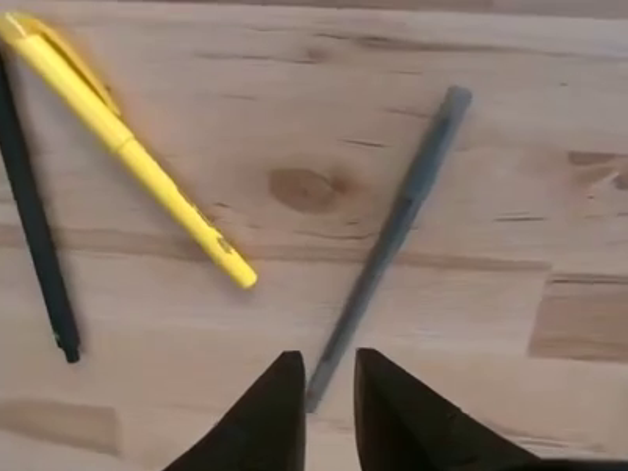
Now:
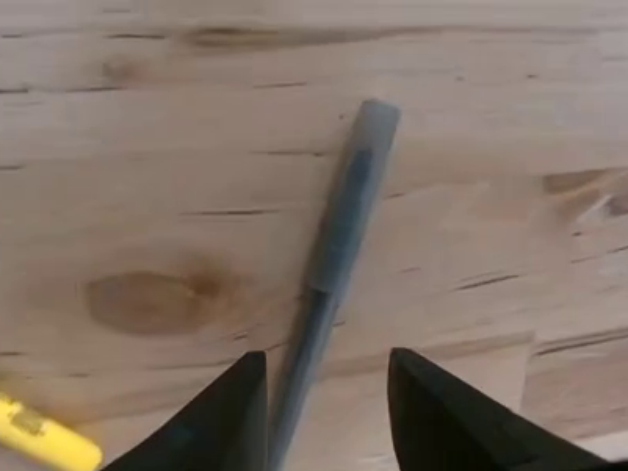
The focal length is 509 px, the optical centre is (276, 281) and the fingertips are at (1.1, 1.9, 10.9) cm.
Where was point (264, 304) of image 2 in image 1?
[370, 204]
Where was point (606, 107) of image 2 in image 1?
[619, 110]
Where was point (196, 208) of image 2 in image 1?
[343, 137]
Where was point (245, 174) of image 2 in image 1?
[374, 121]
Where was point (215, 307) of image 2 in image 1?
[342, 201]
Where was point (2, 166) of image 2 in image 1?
[246, 97]
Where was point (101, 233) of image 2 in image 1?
[287, 143]
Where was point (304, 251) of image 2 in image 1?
[401, 175]
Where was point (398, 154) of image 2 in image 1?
[467, 123]
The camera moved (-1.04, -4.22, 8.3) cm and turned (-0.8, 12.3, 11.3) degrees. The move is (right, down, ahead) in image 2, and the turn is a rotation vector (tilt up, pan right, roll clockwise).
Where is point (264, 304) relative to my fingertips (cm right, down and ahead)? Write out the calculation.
Match in image 1: (370, 204)
Lens distortion: small
Corrected for the turn = (370, 204) rotated by (0.8, -12.3, -11.3) degrees = (243, 192)
Shift in y = 192 - 304 = -112 px
Pixels from centre = 192 - 281 = -89 px
Depth = (focal length × move down - pixels from centre × move ahead) / shift = (509 × (-4.22) - (-89) × 8.3) / (-112) = (-2147.98 - (-738.7)) / (-112) = -1409.28 / (-112) = 12.6 cm
Right of the camera = (x - centre x) × depth / focal length = (264 - 276) × 12.6 / 509 = -0.3 cm
Down from the camera = (y - centre y) × depth / focal length = (304 - 281) × 12.6 / 509 = 0.6 cm
Offset = (right, down, depth) - fingertips = (-0.3, 0.6, 12.6) - (1.1, 1.9, 10.9) = (-1.4, -1.3, 1.7) cm
Between the fingers? no
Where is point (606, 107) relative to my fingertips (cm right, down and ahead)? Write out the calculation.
Match in image 1: (619, 110)
Lens distortion: small
Corrected for the turn = (619, 110) rotated by (0.8, -12.3, -11.3) degrees = (445, 72)
Shift in x = 445 - 606 = -161 px
Pixels from centre = 445 - 276 = 169 px
Depth = (focal length × move right - pixels from centre × move ahead) / shift = (509 × (-1.04) - 169 × 8.3) / (-161) = (-529.36 - 1402.7) / (-161) = -1932.06 / (-161) = 12.0 cm
Right of the camera ≈ 7.9 cm
Down from the camera ≈ -4.2 cm
Offset = (right, down, depth) - fingertips = (7.9, -4.2, 12.0) - (1.1, 1.9, 10.9) = (6.8, -6.1, 1.1) cm
Between the fingers? no
